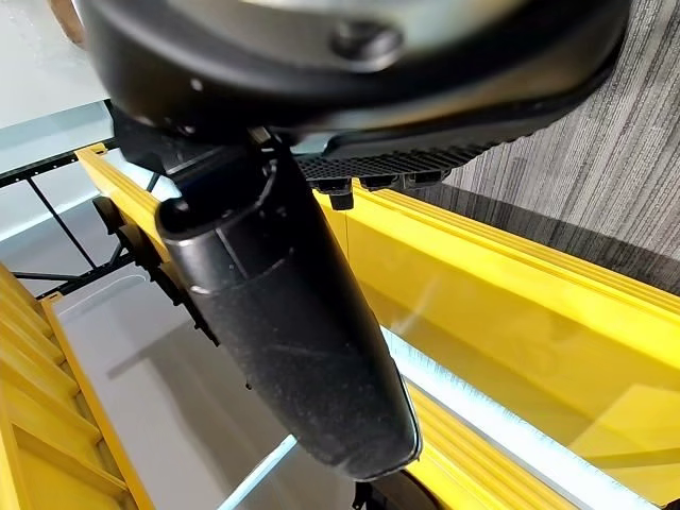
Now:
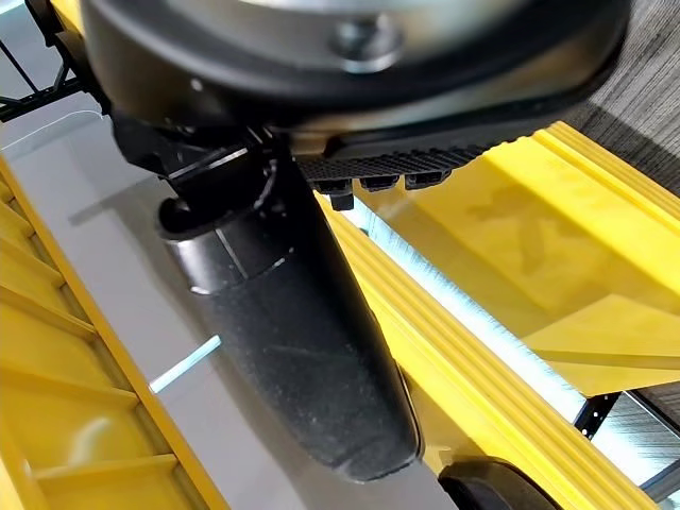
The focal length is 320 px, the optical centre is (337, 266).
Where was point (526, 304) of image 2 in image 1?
[559, 407]
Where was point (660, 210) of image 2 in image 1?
[637, 299]
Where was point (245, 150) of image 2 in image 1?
on the gripper
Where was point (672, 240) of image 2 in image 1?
[660, 324]
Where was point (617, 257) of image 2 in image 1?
[621, 347]
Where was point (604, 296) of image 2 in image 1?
[628, 388]
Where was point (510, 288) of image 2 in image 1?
[537, 391]
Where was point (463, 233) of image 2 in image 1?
[474, 340]
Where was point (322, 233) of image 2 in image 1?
on the gripper
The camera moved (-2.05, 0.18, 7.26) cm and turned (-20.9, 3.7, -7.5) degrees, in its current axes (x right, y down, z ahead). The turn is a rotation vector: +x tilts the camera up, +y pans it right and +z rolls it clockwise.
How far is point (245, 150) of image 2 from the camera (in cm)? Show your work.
Same point in image 1: it moves with the camera, so can't triangulate
Depth ≈ 5.5 cm
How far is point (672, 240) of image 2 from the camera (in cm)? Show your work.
Same point in image 1: (660, 324)
Lens distortion: small
Without the rotation = (660, 324) rotated by (20.9, -3.7, 7.5) degrees = (613, 244)
Shift in x = 613 − 672 = -59 px
Pixels from centre = 613 − 337 = 276 px
Depth = (focal length × move right − pixels from centre × move ahead) / shift = (320 × (-2.05) − 276 × 7.26) / (-59) = (-656 − 2003.76) / (-59) = -2659.76 / (-59) = 45.1 cm
